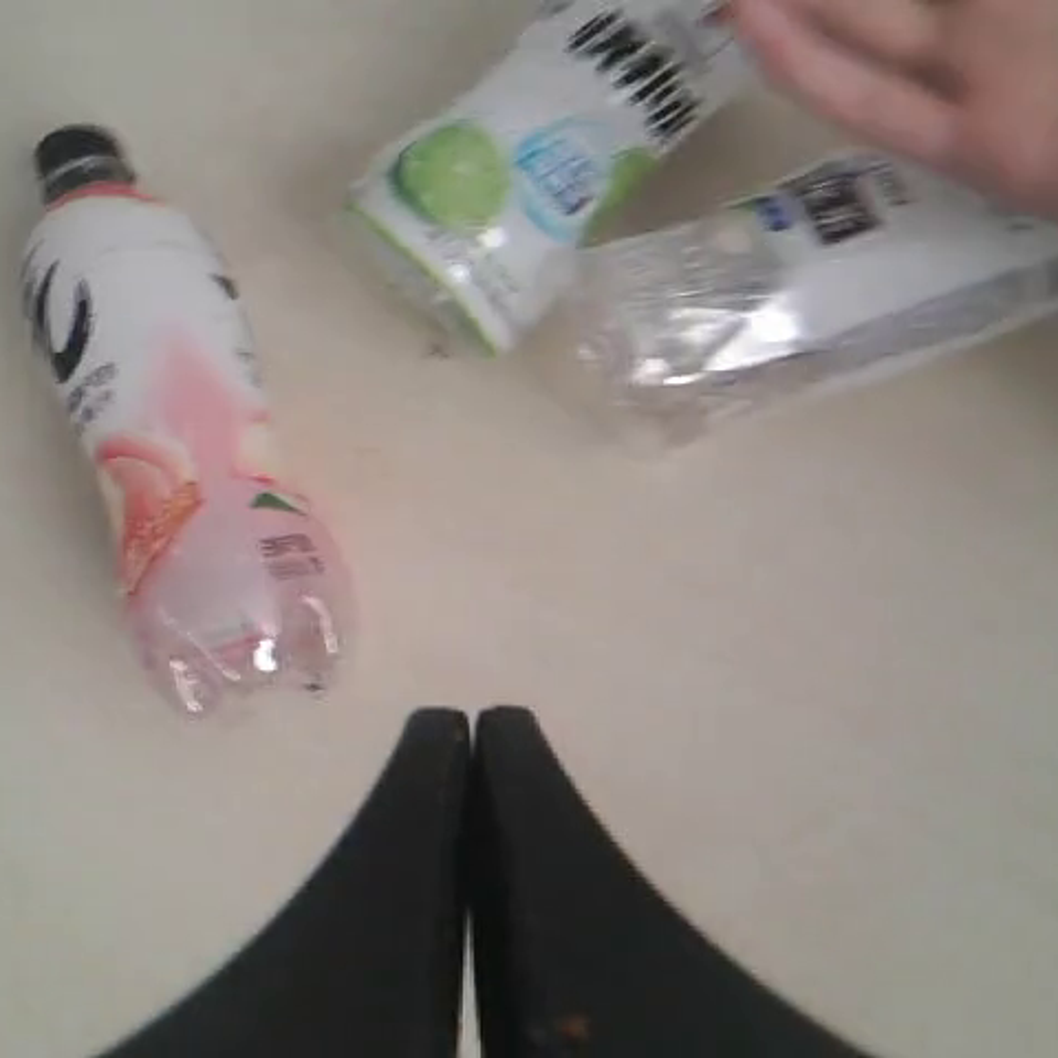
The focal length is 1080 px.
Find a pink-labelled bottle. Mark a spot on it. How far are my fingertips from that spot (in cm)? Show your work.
Where the fingertips would meet: at (479, 791), depth ≈ 12.0 cm
Pink-labelled bottle: at (236, 600), depth ≈ 30.4 cm
Forward = object depth − fingertip depth = 30.4 − 12.0 = 18.4 cm
Right of the fingertips ≈ -6.5 cm
Down from the fingertips ≈ -0.2 cm
Total distance = √(forward² + right² + down²) = √(18.4² + (-6.5)² + (-0.2)²) = 19.5 cm
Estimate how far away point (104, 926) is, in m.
0.352
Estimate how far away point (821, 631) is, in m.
0.329
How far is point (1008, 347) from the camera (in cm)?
34.2
